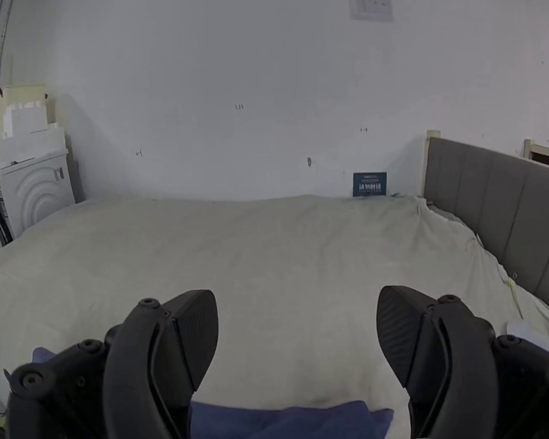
distance from the surface at (237, 330) to the surface at (88, 219)? Round it. Tell me briefly.
They're about 102 cm apart.
How far into the scene is the surface at (437, 185), counting from the camera? Round it. Tell me briefly.
Its depth is about 89 cm.
What's the range from the camera to the surface at (441, 157)? Round it. Tell me briefly.
83 cm or so.
